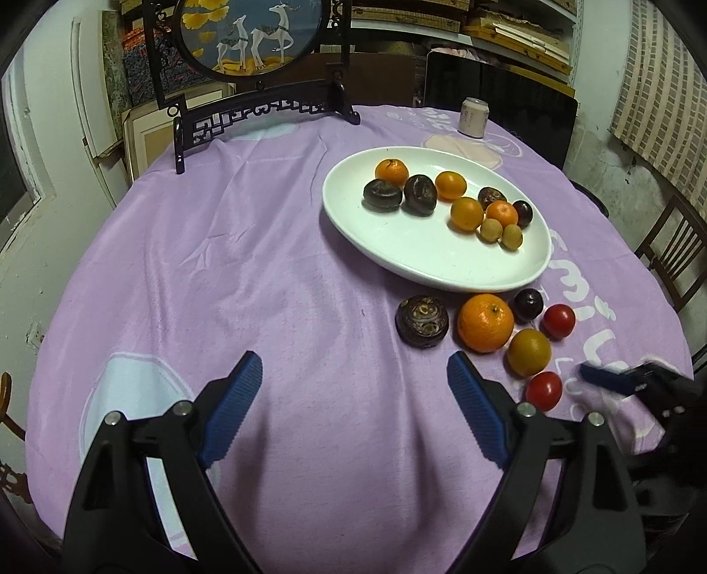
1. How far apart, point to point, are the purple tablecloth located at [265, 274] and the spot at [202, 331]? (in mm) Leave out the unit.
74
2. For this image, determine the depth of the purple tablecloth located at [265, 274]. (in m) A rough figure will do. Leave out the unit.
0.23
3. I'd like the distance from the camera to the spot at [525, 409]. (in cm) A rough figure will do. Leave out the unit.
7
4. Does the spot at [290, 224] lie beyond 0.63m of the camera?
no
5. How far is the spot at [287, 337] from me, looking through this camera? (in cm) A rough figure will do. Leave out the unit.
19
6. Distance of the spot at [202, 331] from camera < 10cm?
no
